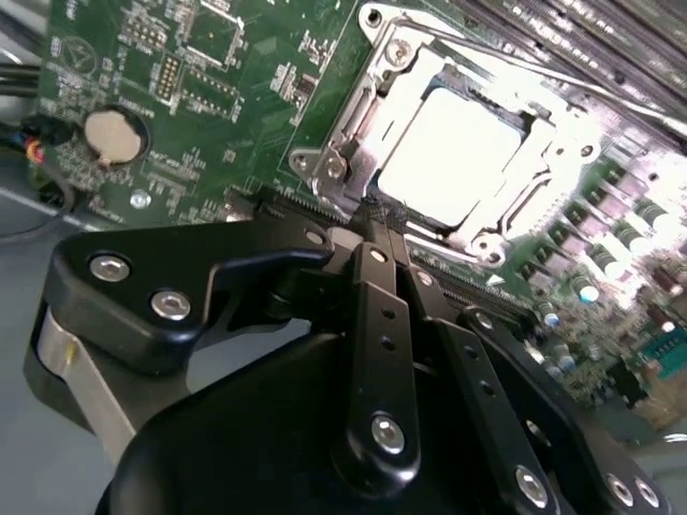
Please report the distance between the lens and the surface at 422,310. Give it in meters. approx. 0.107 meters
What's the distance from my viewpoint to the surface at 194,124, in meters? approx. 0.159 meters
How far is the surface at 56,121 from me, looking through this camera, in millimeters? approx. 156 millimeters
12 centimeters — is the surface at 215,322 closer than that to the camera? yes
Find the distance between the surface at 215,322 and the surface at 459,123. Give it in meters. approx. 0.107 meters
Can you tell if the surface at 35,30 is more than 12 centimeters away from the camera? yes
